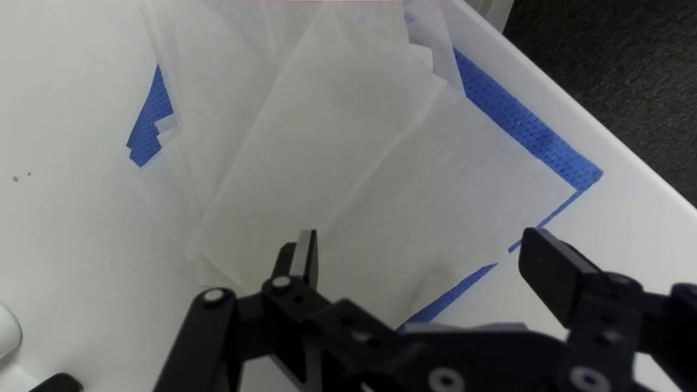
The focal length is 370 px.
Input: What's the extra depth of the tabletop located at column 71, row 233 beyond the spot at pixel column 99, row 116 (cm)?
Output: by 5.6 cm
Input: Which object, the spot at pixel column 441, row 352 or the spot at pixel column 305, row 33, has more distance to the camera?
Output: The spot at pixel column 305, row 33 lies farther out.
Input: Could you work out the distance between the tabletop located at column 71, row 233 and the spot at pixel column 96, row 373 (cm)?
Output: Best guess: 17.7 cm.
Input: Measure the spot at pixel column 494, row 132 to the spot at pixel column 159, row 323, straight line. In cm, please.
Output: It comes to 32.8 cm.
Input: From where the camera stands, is the spot at pixel column 159, row 323 or the spot at pixel column 494, row 132 closer?
Output: That's the spot at pixel column 494, row 132.
Input: how far is the spot at pixel column 348, row 173 from the spot at pixel column 441, row 352 in real life
In cm, please.
Output: Best guess: 16.1 cm.
Input: Give me the depth of the spot at pixel column 96, row 373. In cm, please.
Output: 40.2 cm or so.
Input: Estimate the distance between the camera and the spot at pixel column 348, row 173. In cm, please.
Output: Around 23.2 cm.
